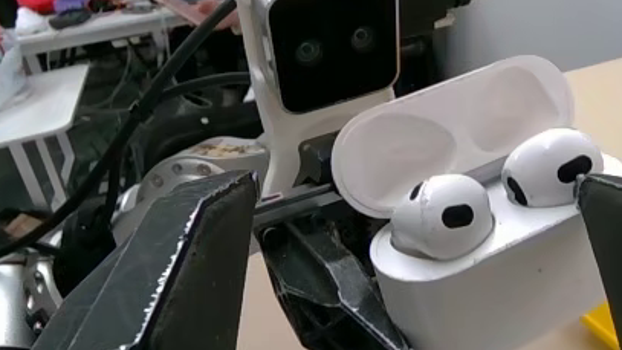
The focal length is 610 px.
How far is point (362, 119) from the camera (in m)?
0.154
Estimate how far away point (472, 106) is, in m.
0.155
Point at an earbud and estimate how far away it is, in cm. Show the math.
Position in the image: (442, 219)
Edge pixels: (393, 217), (492, 217)
Size in the image = 492 − 393 = 99 px
True size ≈ 2.0 cm
Distance from the camera = focal length × true size / size in the image = 610 × 2.0 / 99 = 12.3 cm
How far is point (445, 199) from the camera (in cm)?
11.4
